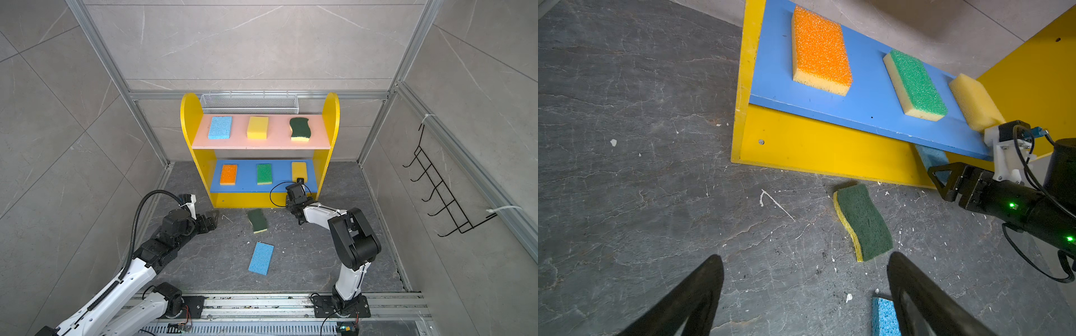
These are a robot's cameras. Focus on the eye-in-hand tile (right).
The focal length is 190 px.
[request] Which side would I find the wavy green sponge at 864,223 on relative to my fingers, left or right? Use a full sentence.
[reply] To center on the wavy green sponge at 864,223, the arm must translate right.
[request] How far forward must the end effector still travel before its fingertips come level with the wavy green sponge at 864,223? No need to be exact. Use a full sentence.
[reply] The along-axis distance from the fingertips to the wavy green sponge at 864,223 works out to 7 inches.
